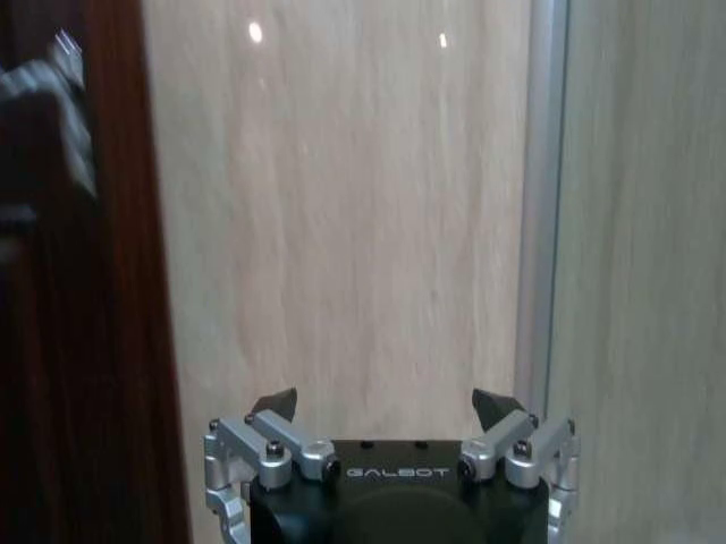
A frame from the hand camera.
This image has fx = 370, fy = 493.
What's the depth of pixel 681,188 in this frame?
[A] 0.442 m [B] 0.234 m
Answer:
[A] 0.442 m
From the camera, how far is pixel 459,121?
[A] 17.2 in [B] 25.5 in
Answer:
[A] 17.2 in
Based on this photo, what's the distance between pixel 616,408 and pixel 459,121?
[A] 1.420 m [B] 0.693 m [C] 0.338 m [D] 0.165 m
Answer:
[C] 0.338 m
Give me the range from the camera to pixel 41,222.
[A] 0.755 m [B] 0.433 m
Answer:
[B] 0.433 m
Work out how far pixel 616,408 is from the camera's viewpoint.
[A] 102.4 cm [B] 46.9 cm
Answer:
[B] 46.9 cm
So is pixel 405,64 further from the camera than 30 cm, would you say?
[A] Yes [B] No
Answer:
[A] Yes
